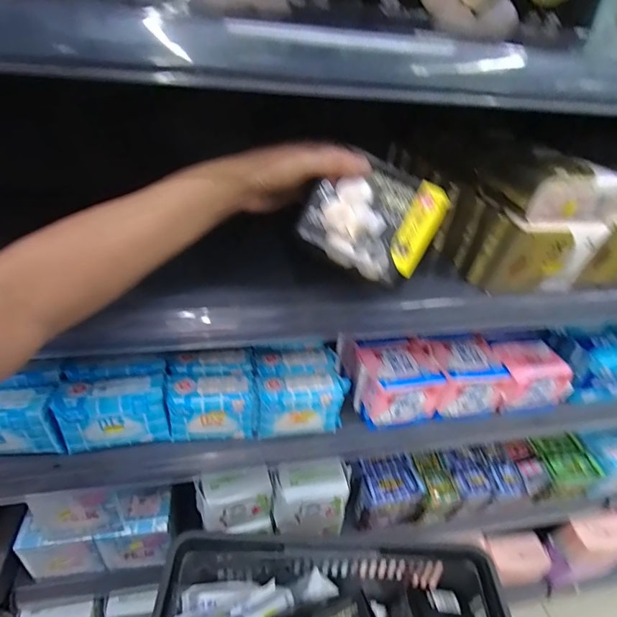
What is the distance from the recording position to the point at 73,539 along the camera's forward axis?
62.9 cm

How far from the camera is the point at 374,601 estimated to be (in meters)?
0.658

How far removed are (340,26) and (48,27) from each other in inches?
7.47

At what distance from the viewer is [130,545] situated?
2.144ft

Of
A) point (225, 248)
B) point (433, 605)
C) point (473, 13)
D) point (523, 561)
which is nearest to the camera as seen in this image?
point (473, 13)

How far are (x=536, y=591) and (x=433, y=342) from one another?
85.6cm

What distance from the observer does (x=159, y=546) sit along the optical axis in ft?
2.228

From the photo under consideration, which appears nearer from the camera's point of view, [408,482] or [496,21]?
[496,21]

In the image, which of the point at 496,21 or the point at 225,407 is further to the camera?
the point at 225,407

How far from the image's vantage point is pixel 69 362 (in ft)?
1.713

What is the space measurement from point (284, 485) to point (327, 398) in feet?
0.754

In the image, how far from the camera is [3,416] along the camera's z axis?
1.525 ft

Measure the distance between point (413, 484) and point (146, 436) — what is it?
19.54 inches

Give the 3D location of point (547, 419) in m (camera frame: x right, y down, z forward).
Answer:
(0.386, 0.179, 0.647)

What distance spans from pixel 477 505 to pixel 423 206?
0.697m

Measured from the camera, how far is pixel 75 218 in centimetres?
31.4

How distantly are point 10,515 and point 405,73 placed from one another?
892mm

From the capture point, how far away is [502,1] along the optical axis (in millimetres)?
290

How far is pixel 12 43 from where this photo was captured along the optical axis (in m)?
0.251

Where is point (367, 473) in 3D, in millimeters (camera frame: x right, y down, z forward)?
(112, 313, 760)

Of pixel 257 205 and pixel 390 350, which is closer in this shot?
pixel 257 205

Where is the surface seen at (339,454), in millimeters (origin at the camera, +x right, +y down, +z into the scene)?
(45, 214, 589)

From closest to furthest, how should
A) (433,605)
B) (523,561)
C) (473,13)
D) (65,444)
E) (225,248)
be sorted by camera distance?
1. (473,13)
2. (225,248)
3. (65,444)
4. (433,605)
5. (523,561)
